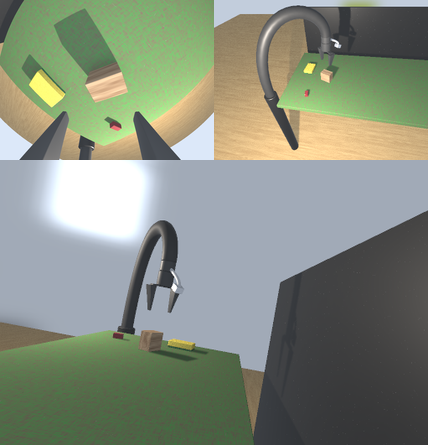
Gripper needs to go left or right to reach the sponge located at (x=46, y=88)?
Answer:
left
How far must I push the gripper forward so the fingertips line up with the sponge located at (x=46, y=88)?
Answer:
12.7cm
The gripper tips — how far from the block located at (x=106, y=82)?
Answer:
8.4cm
